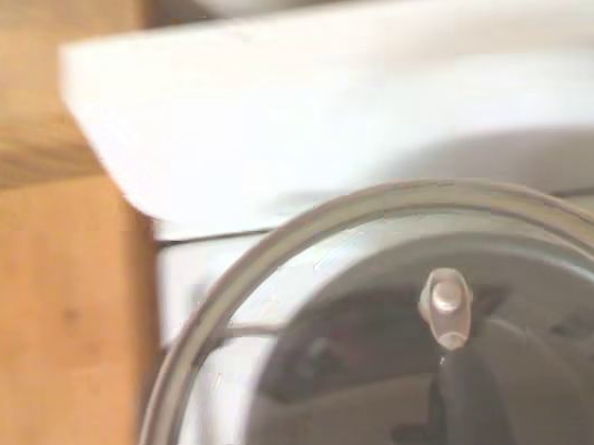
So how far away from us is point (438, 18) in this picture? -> 26.5 centimetres.
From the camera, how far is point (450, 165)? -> 32.1 centimetres.
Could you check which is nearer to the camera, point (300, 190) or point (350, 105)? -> Point (350, 105).
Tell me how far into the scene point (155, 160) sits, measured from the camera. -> 31.5 centimetres.
